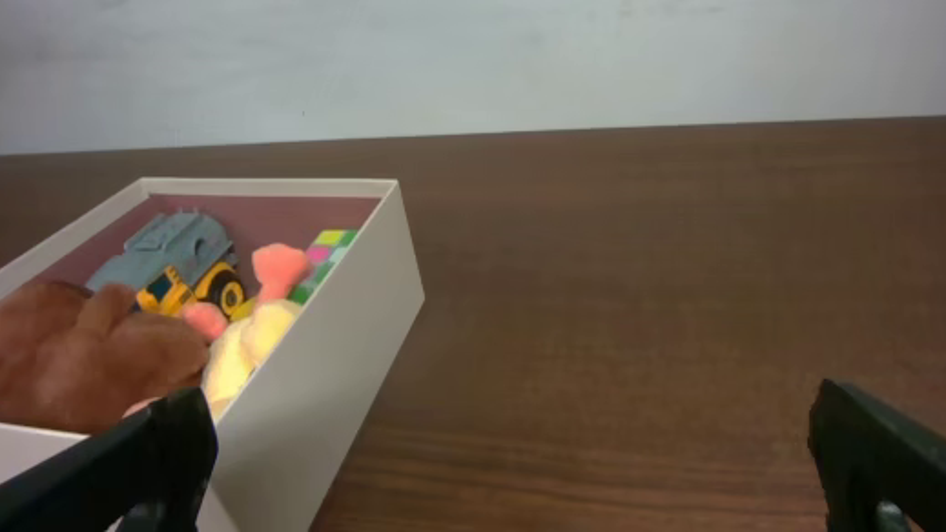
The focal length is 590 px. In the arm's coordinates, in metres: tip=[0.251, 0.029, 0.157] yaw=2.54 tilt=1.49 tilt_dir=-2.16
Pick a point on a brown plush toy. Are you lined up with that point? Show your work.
Brown plush toy: pixel (71, 358)
Spot straight below the gripper: below the picture
Gap right in the picture ≈ -0.212 m
Gap up in the picture ≈ 0.135 m
Picture right, in the arm's axes = (cos(yaw), sin(yaw)) = (cos(2.54), sin(2.54)) = (-0.824, 0.566)
Picture up, in the arm's axes = (-sin(yaw), cos(yaw)) = (-0.566, -0.824)
Move = gap right × picture right + gap up × picture up = -0.212 × (-0.824, 0.566) + 0.135 × (-0.566, -0.824) = (0.098, -0.231) m
New position = tip + move = (0.251, 0.029) + (0.098, -0.231) = (0.349, -0.202) m
Length of the move = √(0.098² + (-0.231)²) = 0.251 m
Lined up (within 0.02 m)? 0.251 ≥ 0.02, so no
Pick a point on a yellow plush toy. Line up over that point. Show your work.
Yellow plush toy: pixel (241, 348)
Spot straight below the gripper: below the picture
Gap right in the picture ≈ -0.135 m
Gap up in the picture ≈ 0.142 m
Picture right, in the arm's axes = (cos(yaw), sin(yaw)) = (cos(2.54), sin(2.54)) = (-0.824, 0.566)
Picture up, in the arm's axes = (-sin(yaw), cos(yaw)) = (-0.566, -0.824)
Move = gap right × picture right + gap up × picture up = -0.135 × (-0.824, 0.566) + 0.142 × (-0.566, -0.824) = (0.031, -0.193) m
New position = tip + move = (0.251, 0.029) + (0.031, -0.193) = (0.282, -0.164) m
Length of the move = √(0.031² + (-0.193)²) = 0.195 m
Lined up already (within 0.02 m)? 0.195 ≥ 0.02, so no
